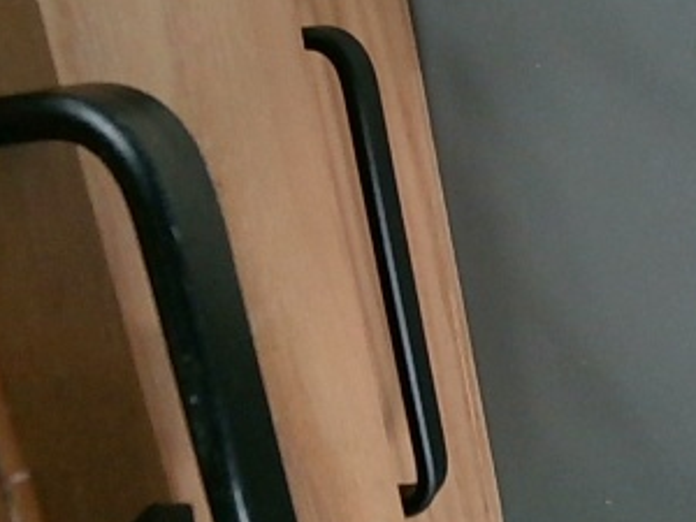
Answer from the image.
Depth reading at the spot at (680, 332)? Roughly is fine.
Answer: 39 cm
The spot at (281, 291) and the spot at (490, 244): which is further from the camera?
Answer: The spot at (490, 244)
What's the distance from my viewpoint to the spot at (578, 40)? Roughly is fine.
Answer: 37 cm
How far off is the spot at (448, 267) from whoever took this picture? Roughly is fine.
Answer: 42 cm
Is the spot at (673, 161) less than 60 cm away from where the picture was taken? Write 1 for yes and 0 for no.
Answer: 1
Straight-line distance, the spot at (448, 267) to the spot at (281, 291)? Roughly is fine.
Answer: 20 cm
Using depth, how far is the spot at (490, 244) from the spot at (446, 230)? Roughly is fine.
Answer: 2 cm
